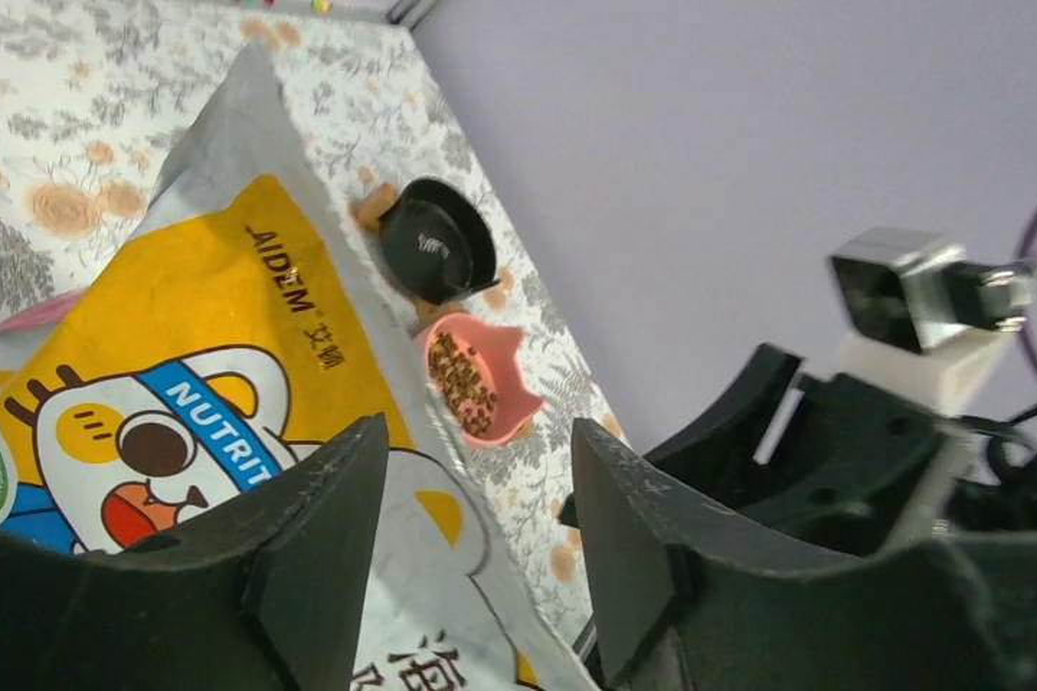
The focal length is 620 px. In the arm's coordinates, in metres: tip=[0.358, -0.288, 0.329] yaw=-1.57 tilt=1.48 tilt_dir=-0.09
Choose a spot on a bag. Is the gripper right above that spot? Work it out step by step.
Bag: at (140, 399)
Going straight down, the gripper lands at: (81, 602)
Gap right in the picture ~ -0.048 m, ignoring height (the point only appears right of the landing spot because of the viewpoint)
Gap up in the picture ~ 0.032 m
Picture right, in the arm's axes = (cos(yaw), sin(yaw)) = (cos(-1.57), sin(-1.57)) = (0.001, -1.000)
Picture up, in the arm's axes = (-sin(yaw), cos(yaw)) = (1.000, 0.001)
Move = gap right * picture right + gap up * picture up = -0.048 * (0.001, -1.000) + 0.032 * (1.000, 0.001) = (0.032, 0.048) m
New position = tip + move = (0.358, -0.288) + (0.032, 0.048) = (0.390, -0.240) m
Length of the move = sqrt(0.032**2 + 0.048**2) = 0.058 m
Lined up (within 0.02 m)? 0.058 >= 0.02, so no
